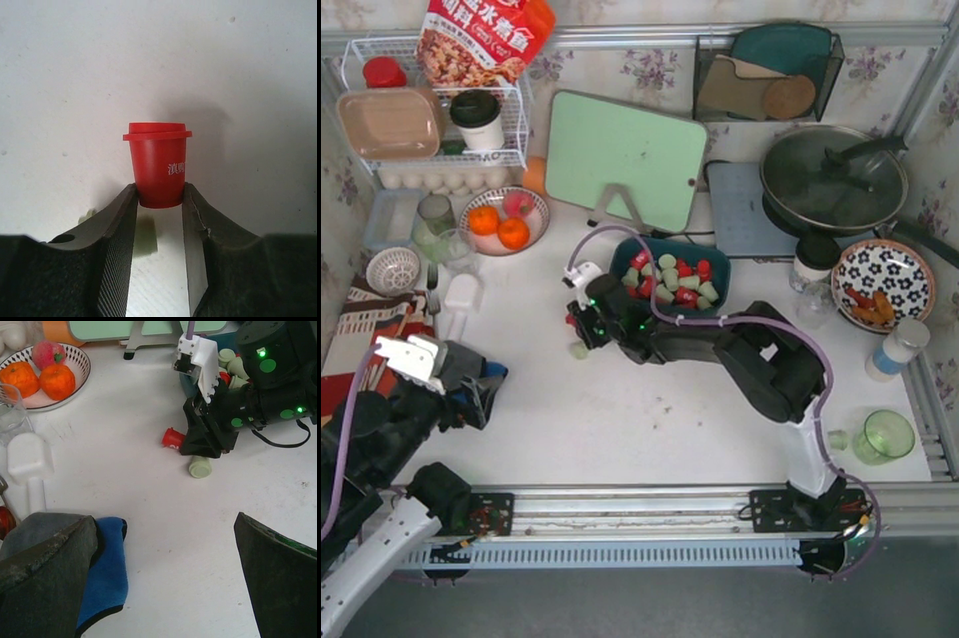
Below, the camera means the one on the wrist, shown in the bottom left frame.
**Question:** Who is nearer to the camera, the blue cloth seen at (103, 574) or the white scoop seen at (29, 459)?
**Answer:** the blue cloth

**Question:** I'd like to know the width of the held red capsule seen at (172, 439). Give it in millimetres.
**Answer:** 34 millimeters

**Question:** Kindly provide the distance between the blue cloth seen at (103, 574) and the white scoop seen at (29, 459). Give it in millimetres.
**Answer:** 226 millimeters

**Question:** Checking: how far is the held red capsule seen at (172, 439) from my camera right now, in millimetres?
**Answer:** 445 millimeters

